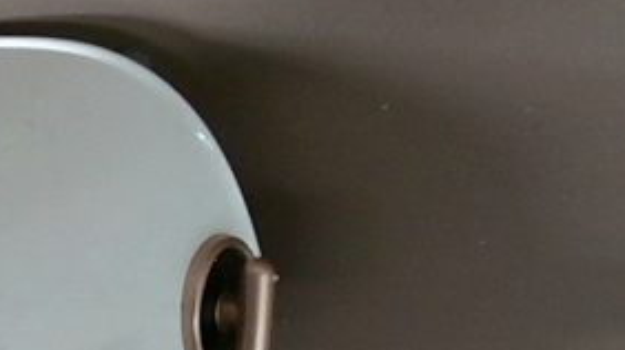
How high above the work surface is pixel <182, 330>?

It's 2.4 inches up.

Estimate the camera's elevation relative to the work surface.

It's 7.7 inches up.

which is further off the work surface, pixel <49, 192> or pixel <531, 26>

It's pixel <49, 192>.

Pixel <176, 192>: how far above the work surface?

Its height is 1.5 inches.

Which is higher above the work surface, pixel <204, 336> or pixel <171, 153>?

It's pixel <204, 336>.

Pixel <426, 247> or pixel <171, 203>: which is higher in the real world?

Pixel <171, 203> is higher.

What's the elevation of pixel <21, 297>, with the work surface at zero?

It's 3.7 inches up.

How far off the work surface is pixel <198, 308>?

It's 2.1 inches up.

